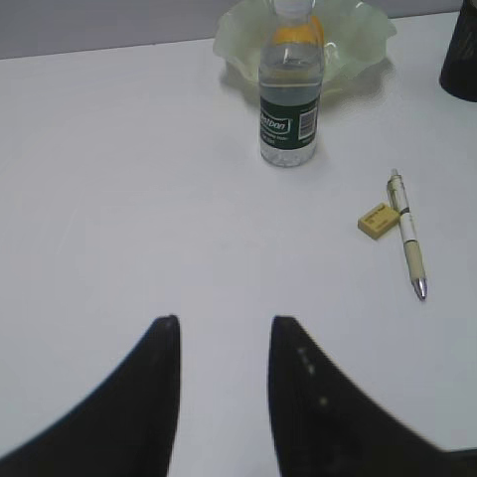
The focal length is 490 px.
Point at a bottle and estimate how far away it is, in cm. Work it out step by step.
Position in the image: (290, 69)
Endpoints: (259, 83), (321, 83)
Size in pixels = 321 − 259 = 62 px
True size ≈ 5.6 cm
Depth = focal length × true size ÷ size in pixels = 490 × 5.6 ÷ 62 = 44.3 cm
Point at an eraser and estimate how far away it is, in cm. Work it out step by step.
Position in the image: (382, 218)
Endpoints: (371, 211), (386, 231)
Size in pixels = √((386 − 371)² + (231 − 211)²) = 25 px
True size ≈ 2.2 cm
Depth = focal length × true size ÷ size in pixels = 490 × 2.2 ÷ 25 = 43.1 cm
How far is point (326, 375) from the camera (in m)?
0.089
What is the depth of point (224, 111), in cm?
57.8
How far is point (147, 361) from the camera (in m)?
0.094
